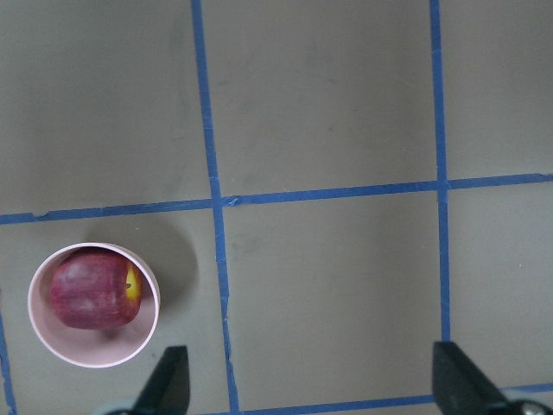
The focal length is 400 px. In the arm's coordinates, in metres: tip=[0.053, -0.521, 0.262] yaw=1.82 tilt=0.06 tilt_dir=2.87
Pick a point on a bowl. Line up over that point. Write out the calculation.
Bowl: pixel (83, 347)
Spot straight below the gripper: (284, 252)
Error right in the image: about -0.198 m
Error up in the image: about -0.083 m
Image right, in the arm's axes = (cos(yaw), sin(yaw)) = (cos(1.82), sin(1.82)) = (-0.247, 0.969)
Image up, in the arm's axes = (-sin(yaw), cos(yaw)) = (-0.969, -0.247)
Move = error right * image right + error up * image up = -0.198 * (-0.247, 0.969) + (-0.083) * (-0.969, -0.247) = (0.129, -0.171) m
Goal = tip + move = (0.053, -0.521) + (0.129, -0.171) = (0.182, -0.692) m
Distance to move = sqrt(0.129^2 + (-0.171)^2) = 0.214 m
Lined up before moving (within 0.02 m)? 0.214 >= 0.02, so no
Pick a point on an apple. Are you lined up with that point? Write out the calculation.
Apple: pixel (97, 284)
Spot straight below the gripper: (284, 252)
Error right in the image: about -0.170 m
Error up in the image: about -0.017 m
Image right, in the arm's axes = (cos(yaw), sin(yaw)) = (cos(1.82), sin(1.82)) = (-0.247, 0.969)
Image up, in the arm's axes = (-sin(yaw), cos(yaw)) = (-0.969, -0.247)
Move = error right * image right + error up * image up = -0.170 * (-0.247, 0.969) + (-0.017) * (-0.969, -0.247) = (0.058, -0.161) m
Goal = tip + move = (0.053, -0.521) + (0.058, -0.161) = (0.111, -0.682) m
Distance to move = sqrt(0.058^2 + (-0.161)^2) = 0.171 m
Lined up (within 0.02 m)? 0.171 >= 0.02, so no
